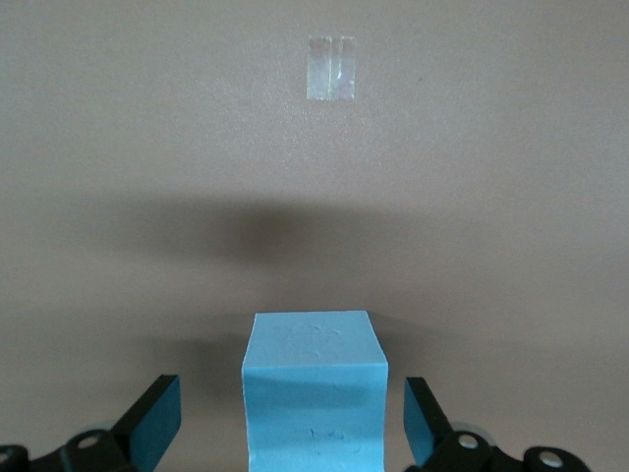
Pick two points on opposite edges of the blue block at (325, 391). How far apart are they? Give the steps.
Real span ≈ 5.6 cm
Edges: (244, 391), (385, 391)
Span in pixels = 385 − 244 = 141 px
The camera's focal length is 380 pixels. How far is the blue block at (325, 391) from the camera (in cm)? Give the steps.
Distance from the camera = focal length × real span ÷ span in pixels = 380 × 5.6 ÷ 141 = 15.1 cm
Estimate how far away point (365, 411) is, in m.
0.153
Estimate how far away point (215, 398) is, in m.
0.213
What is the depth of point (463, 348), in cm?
21.6
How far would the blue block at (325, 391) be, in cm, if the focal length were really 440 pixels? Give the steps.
Distance from the camera = focal length × real span ÷ span in pixels = 440 × 5.6 ÷ 141 = 17.5 cm
